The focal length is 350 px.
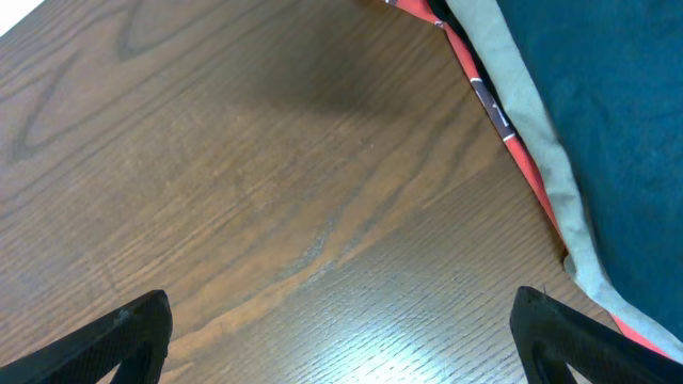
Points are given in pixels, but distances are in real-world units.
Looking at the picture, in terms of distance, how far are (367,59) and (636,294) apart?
231 mm

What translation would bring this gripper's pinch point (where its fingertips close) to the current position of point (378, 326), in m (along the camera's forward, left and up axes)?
(0.158, -0.029, -0.065)

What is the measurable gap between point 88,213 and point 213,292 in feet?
0.440

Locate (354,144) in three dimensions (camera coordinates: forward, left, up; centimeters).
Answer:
(26.3, -1.2, 3.5)

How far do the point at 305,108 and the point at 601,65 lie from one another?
0.622 ft

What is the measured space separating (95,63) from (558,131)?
14.47 inches

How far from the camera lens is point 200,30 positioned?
289mm

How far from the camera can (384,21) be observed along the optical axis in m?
0.265

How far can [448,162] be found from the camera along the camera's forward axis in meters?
0.252

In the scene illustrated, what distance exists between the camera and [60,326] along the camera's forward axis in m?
0.294

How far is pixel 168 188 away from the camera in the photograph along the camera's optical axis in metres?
0.286

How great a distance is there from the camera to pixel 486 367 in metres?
0.240

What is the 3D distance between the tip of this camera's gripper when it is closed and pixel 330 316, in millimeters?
174

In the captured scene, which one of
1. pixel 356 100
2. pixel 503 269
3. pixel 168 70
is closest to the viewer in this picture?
pixel 503 269

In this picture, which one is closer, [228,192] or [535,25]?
[535,25]

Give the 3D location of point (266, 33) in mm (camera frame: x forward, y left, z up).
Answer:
(280, 58, 127)

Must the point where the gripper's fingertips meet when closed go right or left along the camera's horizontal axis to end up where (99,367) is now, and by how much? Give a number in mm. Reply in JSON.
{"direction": "left", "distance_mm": 49}

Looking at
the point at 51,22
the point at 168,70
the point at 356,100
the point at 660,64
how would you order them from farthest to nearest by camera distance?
1. the point at 51,22
2. the point at 168,70
3. the point at 356,100
4. the point at 660,64

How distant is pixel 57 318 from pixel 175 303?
11.3 cm

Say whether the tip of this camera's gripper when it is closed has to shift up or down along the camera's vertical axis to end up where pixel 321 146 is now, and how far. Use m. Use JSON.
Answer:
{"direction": "up", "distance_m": 0.069}

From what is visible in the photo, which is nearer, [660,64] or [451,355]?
[660,64]

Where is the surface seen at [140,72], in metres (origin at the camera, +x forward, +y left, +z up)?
(0.296, 0.171, 0.102)

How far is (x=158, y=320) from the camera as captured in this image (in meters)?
0.091

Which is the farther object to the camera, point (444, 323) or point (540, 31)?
point (444, 323)

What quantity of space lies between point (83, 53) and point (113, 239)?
0.168 metres

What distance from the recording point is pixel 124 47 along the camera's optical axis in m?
0.299

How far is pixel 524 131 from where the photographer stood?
0.217 metres
